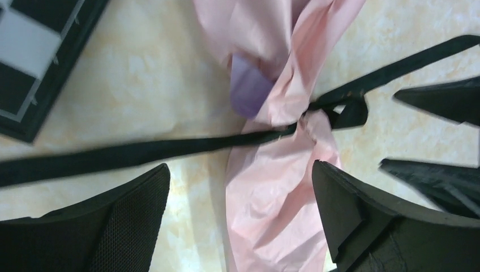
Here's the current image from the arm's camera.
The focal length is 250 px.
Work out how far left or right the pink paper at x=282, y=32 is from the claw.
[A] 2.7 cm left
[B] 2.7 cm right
[B]
